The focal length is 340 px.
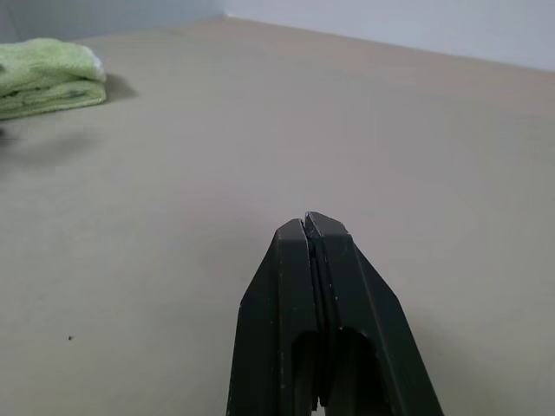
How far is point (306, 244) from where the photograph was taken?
2.95 inches

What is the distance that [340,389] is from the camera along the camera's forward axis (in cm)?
6.3

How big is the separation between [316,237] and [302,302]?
0.019 metres

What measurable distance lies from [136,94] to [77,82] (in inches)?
2.33

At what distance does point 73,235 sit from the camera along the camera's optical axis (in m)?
0.194

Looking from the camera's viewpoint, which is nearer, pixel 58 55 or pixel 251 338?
pixel 251 338

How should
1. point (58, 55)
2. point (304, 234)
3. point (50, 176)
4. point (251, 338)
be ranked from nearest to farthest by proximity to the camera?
point (251, 338) → point (304, 234) → point (50, 176) → point (58, 55)

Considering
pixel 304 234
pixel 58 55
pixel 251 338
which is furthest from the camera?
pixel 58 55

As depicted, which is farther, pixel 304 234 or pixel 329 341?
pixel 304 234

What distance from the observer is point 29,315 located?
15.6 cm

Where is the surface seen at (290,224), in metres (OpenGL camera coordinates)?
(0.004, -0.004, -0.087)

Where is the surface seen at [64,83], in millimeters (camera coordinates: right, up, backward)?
(-220, 131, -358)

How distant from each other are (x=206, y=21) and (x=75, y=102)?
1.857 ft

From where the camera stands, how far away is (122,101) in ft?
1.210

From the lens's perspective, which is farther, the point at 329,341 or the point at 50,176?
the point at 50,176

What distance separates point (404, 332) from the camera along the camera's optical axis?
6.0 centimetres

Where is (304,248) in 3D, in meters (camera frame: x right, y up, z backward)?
(0.007, -0.009, -0.074)

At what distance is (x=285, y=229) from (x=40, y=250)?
0.167 m

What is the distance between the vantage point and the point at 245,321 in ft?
0.203

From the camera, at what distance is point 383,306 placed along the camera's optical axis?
63 mm

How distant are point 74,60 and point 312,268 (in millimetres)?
394

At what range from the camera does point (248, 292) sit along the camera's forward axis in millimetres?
67
